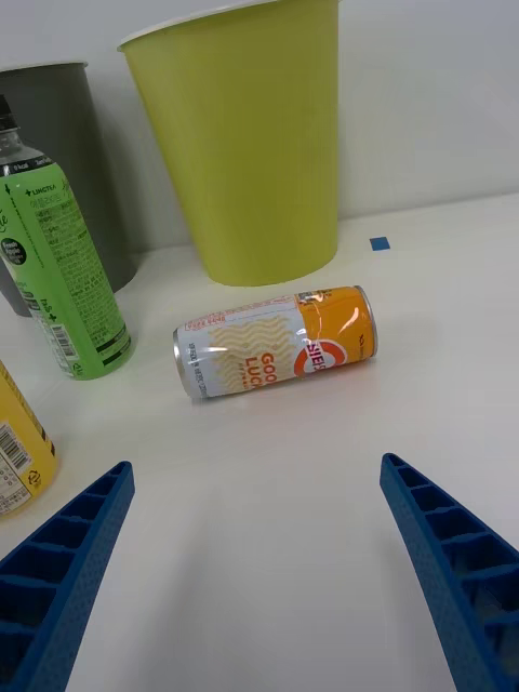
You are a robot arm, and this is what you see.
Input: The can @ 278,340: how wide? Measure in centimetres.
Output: About 5.6 cm.
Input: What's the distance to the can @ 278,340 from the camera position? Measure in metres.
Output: About 0.275 m.
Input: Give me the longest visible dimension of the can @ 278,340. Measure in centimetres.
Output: About 13.1 cm.
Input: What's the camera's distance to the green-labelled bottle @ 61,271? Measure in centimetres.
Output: About 30.0 cm.
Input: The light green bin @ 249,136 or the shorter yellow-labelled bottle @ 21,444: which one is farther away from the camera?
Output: The light green bin.
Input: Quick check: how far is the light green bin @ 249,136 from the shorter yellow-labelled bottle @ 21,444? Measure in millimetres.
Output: About 289 mm.
